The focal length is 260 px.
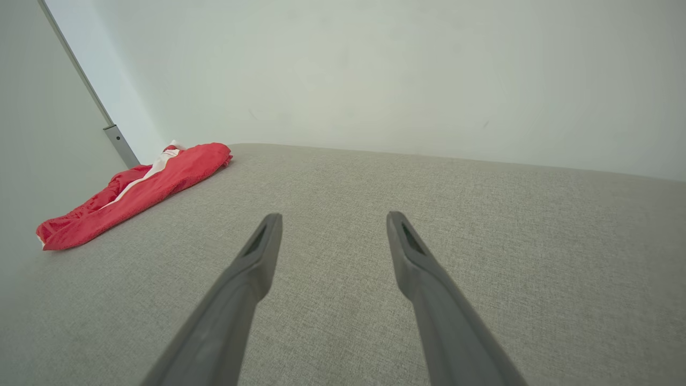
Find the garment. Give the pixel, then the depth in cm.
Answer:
(134, 187), 41.9 cm

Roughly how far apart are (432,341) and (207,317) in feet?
0.19

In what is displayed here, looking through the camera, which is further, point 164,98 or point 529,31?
point 164,98

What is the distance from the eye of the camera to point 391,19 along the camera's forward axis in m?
0.45

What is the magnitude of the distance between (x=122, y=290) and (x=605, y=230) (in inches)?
17.60

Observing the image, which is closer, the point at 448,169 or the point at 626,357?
the point at 626,357

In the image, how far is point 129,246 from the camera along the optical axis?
31.3 centimetres

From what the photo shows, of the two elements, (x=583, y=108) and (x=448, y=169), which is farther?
(x=583, y=108)

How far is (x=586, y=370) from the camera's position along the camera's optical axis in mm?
135

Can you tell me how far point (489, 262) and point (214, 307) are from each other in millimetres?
198

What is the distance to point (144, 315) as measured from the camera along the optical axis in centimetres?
22.8

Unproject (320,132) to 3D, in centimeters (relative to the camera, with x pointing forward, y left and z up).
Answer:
(64.6, 5.4, 19.9)

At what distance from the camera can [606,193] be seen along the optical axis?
0.814 ft

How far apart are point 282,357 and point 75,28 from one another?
3.994 ft

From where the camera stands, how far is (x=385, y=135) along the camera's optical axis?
22.43 inches

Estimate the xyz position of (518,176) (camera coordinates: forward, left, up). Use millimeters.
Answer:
(298, -203, 42)

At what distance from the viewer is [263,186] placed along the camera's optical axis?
14.28 inches

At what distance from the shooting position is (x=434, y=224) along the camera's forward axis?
0.802 ft
